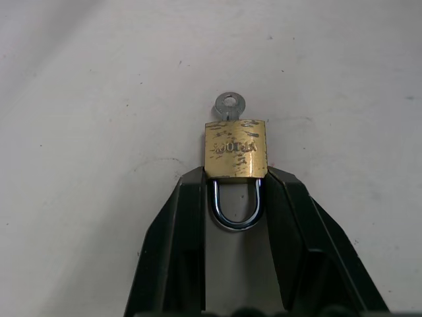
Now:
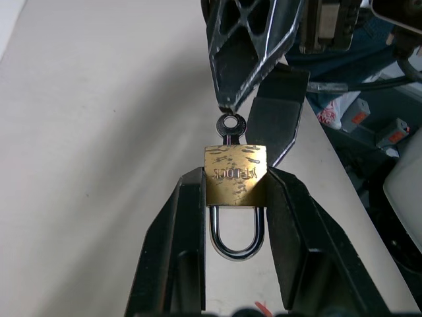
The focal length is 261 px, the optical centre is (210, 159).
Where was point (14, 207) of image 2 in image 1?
out of view
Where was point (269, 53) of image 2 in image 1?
moved
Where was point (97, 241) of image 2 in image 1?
out of view
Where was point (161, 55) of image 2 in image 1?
out of view
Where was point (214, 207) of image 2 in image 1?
on the gripper
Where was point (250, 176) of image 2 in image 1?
moved
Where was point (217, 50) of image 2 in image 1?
moved
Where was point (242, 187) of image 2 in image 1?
moved
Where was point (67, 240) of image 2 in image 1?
out of view
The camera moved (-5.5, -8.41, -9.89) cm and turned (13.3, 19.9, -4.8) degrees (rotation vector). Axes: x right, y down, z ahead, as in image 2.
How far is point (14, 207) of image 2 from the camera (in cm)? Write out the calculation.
Same point in image 1: out of view, so can't triangulate
Depth ≈ 16.8 cm
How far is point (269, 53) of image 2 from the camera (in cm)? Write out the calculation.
Same point in image 1: it moved, so can't triangulate
Depth ≈ 7.6 cm
